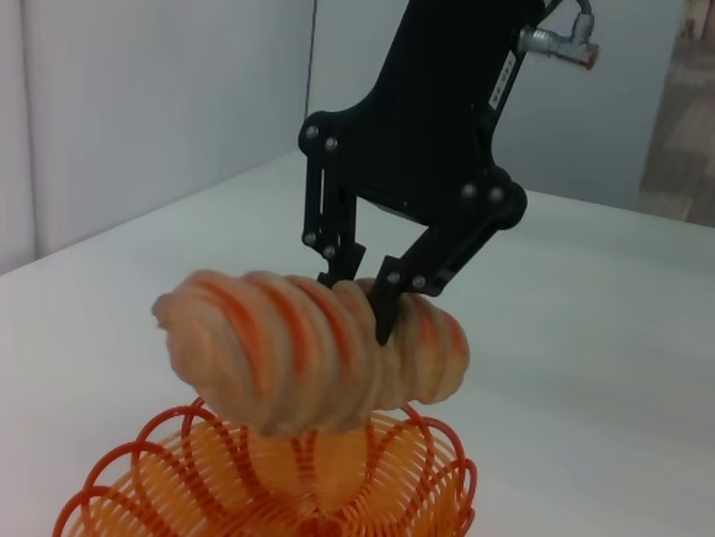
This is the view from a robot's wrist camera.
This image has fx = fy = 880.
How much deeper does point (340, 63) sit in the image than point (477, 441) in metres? approximately 0.462 metres
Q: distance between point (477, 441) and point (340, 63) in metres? approximately 0.555 metres
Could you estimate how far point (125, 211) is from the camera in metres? approximately 0.670 metres
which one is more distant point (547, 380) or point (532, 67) point (532, 67)
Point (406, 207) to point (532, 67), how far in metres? approximately 0.646 metres
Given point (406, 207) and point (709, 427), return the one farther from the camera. point (709, 427)
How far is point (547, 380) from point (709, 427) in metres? approximately 0.087 metres
